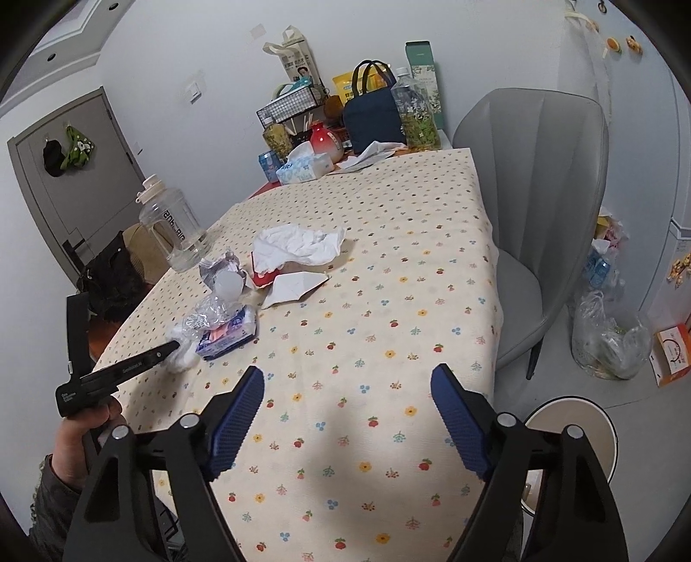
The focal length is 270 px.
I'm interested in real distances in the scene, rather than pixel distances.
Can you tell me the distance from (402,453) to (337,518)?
60mm

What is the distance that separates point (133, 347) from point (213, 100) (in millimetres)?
1246

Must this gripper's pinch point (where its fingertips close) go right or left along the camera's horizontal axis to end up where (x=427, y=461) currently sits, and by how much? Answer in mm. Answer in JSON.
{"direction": "right", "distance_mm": 49}

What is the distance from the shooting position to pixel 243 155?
3.745 feet

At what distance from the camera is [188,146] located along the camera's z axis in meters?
1.161

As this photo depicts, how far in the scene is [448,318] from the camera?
209 mm

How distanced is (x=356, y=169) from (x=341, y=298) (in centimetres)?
44.5

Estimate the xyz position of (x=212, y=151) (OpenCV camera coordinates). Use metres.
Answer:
(-0.724, -0.789, 1.160)

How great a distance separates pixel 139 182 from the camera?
54.33 inches

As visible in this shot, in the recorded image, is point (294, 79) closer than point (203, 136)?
Yes

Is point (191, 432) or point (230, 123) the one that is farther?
point (230, 123)

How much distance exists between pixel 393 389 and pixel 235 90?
1.373 metres

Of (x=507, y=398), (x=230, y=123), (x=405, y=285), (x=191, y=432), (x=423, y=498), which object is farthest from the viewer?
(x=230, y=123)

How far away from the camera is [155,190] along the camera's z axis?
427 mm

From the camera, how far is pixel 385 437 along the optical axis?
0.156 metres

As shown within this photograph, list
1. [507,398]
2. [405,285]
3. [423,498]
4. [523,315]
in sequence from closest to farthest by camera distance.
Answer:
[423,498], [405,285], [523,315], [507,398]

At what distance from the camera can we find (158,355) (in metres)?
0.251

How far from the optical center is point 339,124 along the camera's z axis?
88.8 centimetres

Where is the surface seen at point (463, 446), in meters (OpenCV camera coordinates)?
(0.040, 0.051, 0.073)

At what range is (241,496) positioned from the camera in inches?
5.71

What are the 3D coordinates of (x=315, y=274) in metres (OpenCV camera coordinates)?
(-0.034, -0.025, 0.302)

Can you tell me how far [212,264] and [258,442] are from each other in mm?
252

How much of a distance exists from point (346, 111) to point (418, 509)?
838 mm

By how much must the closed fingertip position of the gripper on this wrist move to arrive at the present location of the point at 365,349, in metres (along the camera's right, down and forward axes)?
(0.015, 0.007, 0.086)

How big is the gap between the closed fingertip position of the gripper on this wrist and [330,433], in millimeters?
73

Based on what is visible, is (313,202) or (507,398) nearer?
(313,202)

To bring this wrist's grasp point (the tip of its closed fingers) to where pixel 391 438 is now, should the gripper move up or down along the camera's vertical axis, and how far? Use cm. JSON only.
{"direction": "down", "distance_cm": 5.6}
